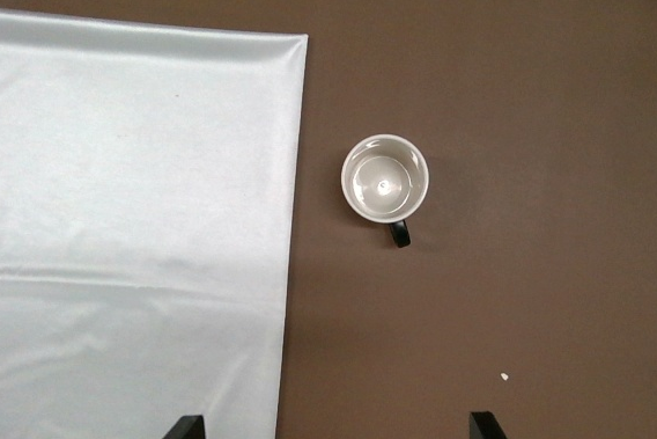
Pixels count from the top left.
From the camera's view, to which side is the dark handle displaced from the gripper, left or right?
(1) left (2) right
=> 2
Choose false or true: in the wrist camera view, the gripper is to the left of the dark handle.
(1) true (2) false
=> 1
